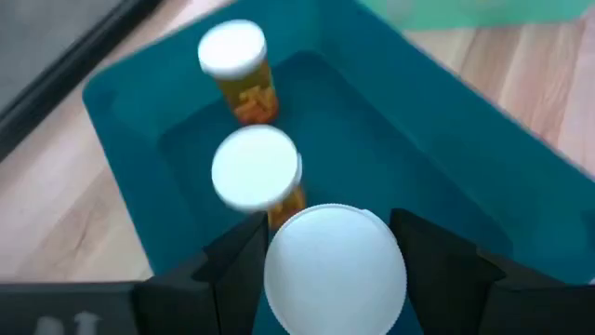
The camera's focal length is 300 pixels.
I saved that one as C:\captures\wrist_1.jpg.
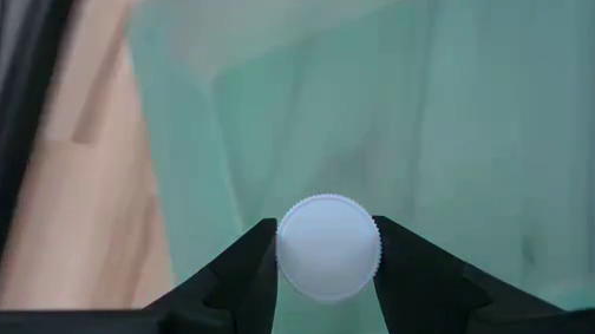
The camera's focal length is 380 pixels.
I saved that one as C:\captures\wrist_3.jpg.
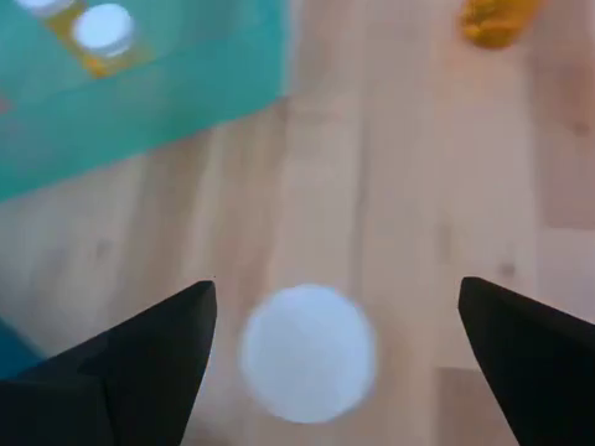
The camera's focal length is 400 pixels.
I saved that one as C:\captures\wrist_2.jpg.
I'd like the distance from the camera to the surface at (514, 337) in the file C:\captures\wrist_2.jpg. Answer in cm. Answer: approx. 8.1 cm
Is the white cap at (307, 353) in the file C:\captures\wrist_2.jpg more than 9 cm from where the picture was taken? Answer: yep
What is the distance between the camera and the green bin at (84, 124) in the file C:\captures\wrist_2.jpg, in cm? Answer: approx. 19.9 cm
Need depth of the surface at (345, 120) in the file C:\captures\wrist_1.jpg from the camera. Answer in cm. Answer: approx. 24.2 cm
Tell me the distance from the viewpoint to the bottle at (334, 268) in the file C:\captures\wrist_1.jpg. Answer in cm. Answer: approx. 8.9 cm
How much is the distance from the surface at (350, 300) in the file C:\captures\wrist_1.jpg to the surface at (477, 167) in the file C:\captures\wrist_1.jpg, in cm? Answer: approx. 14.4 cm
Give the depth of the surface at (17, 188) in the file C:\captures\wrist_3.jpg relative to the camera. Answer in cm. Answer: approx. 24.7 cm
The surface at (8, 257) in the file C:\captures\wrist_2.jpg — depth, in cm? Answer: approx. 22.9 cm
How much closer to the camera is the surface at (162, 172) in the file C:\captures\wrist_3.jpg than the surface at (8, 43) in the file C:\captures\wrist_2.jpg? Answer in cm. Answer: 5.4 cm
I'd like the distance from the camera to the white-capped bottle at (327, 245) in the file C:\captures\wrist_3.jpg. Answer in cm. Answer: approx. 9.8 cm
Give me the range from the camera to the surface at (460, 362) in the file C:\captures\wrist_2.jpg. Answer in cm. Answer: approx. 18.9 cm
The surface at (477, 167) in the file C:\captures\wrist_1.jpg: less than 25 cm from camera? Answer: yep
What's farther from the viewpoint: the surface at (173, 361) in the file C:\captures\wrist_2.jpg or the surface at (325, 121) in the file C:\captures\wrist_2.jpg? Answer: the surface at (325, 121) in the file C:\captures\wrist_2.jpg
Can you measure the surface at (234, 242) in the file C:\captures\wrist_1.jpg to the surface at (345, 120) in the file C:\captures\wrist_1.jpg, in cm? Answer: approx. 18.2 cm
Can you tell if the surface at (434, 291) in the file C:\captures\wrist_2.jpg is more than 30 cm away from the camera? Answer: nope
